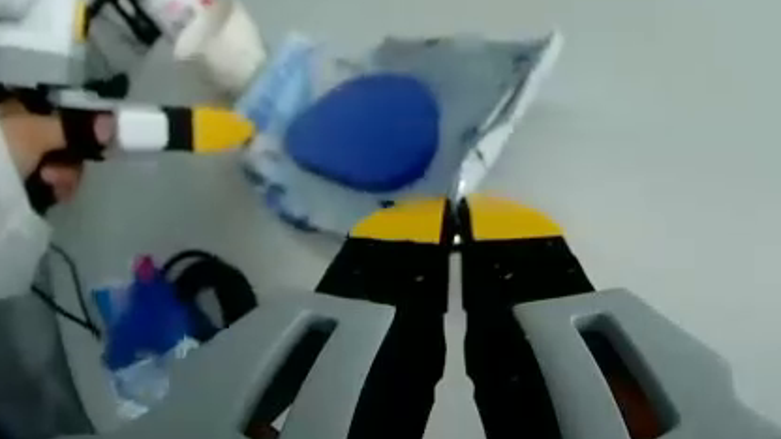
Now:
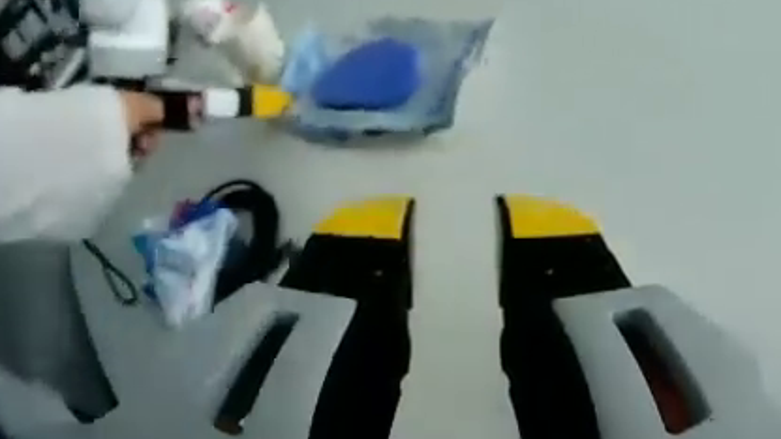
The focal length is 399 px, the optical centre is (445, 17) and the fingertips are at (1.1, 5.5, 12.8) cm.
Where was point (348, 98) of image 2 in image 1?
[336, 165]
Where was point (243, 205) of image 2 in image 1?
[204, 282]
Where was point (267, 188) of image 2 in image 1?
[231, 262]
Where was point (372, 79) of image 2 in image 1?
[373, 142]
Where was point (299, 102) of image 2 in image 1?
[265, 139]
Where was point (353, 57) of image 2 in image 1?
[347, 93]
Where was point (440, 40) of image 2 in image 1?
[469, 75]
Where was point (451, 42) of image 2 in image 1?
[484, 76]
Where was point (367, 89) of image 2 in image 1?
[364, 157]
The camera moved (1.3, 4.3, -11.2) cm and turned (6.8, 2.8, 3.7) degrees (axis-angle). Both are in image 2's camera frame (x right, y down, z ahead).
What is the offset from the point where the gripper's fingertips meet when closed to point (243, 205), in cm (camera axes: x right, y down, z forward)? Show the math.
In image 1: (204, 282)
Lens distortion: too large to triangulate
Depth by eye: about 25.0 cm
Right of the camera: about -15.4 cm
Down from the camera: about 14.3 cm
From the fingertips = (right, down, depth) - fingertips = (-15.4, 14.3, 25.0) - (1.1, 5.5, 12.8) = (-16.5, 8.8, 12.2) cm
Between the fingers? no
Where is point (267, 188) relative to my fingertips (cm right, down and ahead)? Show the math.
In image 1: (231, 262)
Lens distortion: too large to triangulate
Depth by eye: about 26.7 cm
Right of the camera: about -13.8 cm
Down from the camera: about 13.3 cm
From the fingertips = (right, down, depth) - fingertips = (-13.8, 13.3, 26.7) - (1.1, 5.5, 12.8) = (-14.9, 7.8, 13.9) cm
Between the fingers? no
